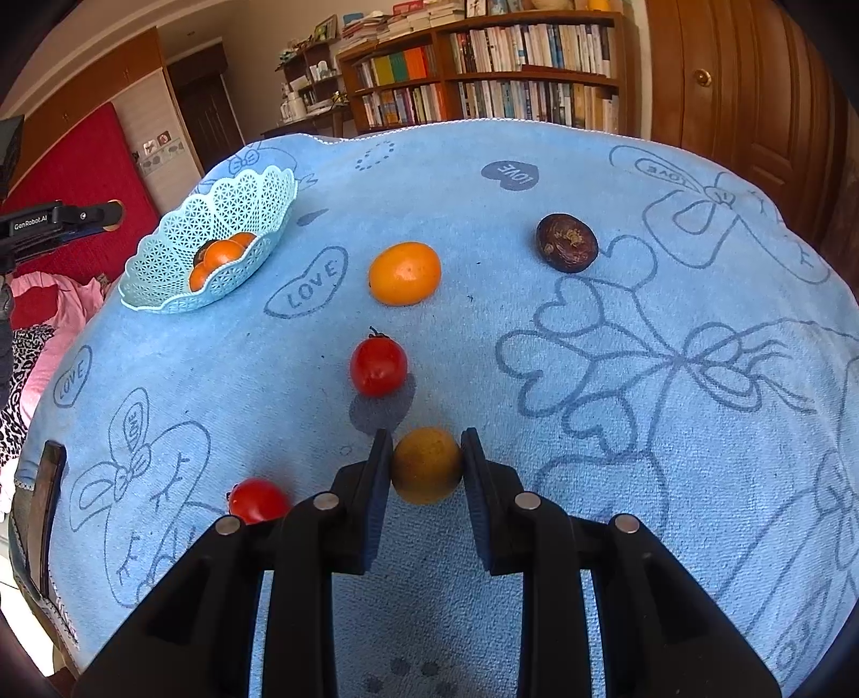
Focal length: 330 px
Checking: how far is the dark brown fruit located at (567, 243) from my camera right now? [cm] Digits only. 18.7
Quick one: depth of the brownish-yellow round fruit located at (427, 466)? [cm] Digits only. 11.1
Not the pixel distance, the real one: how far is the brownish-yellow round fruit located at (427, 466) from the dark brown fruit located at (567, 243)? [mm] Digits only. 160
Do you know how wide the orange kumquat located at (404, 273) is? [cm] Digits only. 4.3
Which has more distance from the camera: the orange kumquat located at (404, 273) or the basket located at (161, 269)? basket
